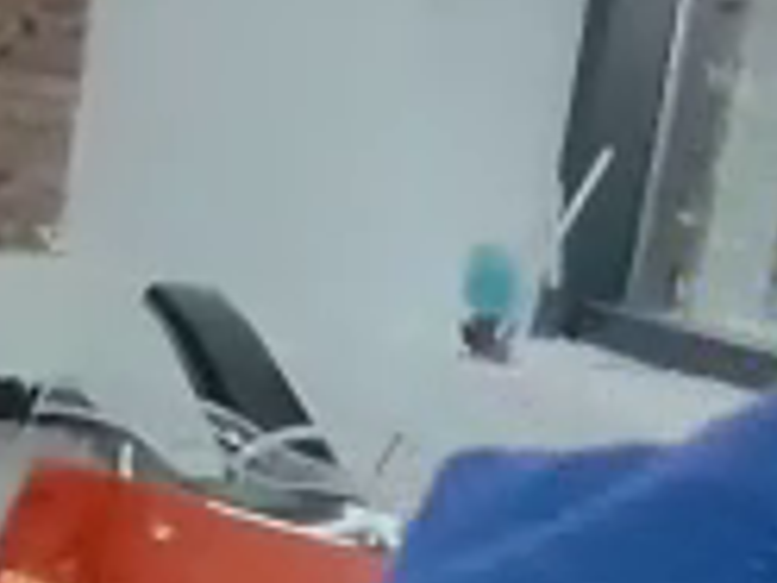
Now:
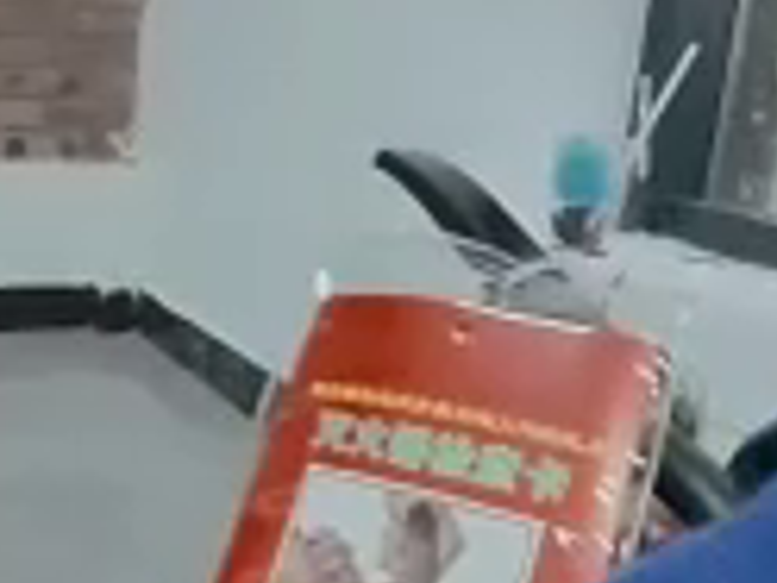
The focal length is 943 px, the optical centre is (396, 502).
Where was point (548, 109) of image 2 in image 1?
[460, 217]
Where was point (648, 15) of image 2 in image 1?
[568, 121]
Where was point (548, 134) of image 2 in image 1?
[459, 241]
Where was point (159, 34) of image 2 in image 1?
[92, 129]
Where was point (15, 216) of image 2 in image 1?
out of view
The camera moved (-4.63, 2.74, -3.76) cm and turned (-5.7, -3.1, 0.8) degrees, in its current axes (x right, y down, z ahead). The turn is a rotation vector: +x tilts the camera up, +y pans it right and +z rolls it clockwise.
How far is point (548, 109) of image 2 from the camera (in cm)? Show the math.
Match in image 1: (460, 217)
Lens distortion: too large to triangulate
Depth by eye: about 101.0 cm
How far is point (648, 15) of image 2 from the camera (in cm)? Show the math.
Match in image 1: (568, 121)
Lens distortion: too large to triangulate
Depth by eye: about 103.6 cm
